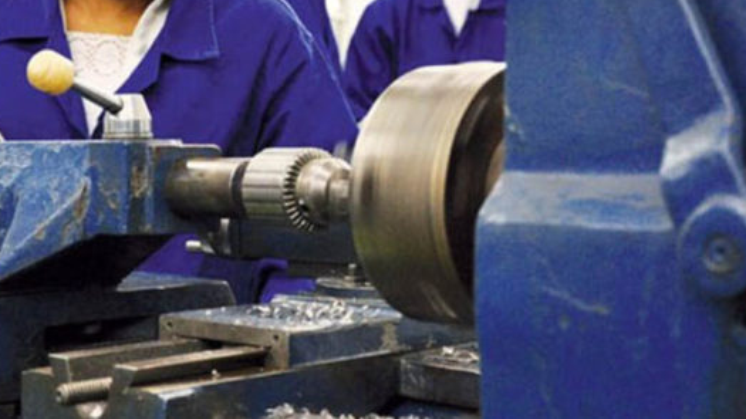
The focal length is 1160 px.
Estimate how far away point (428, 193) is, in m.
0.652
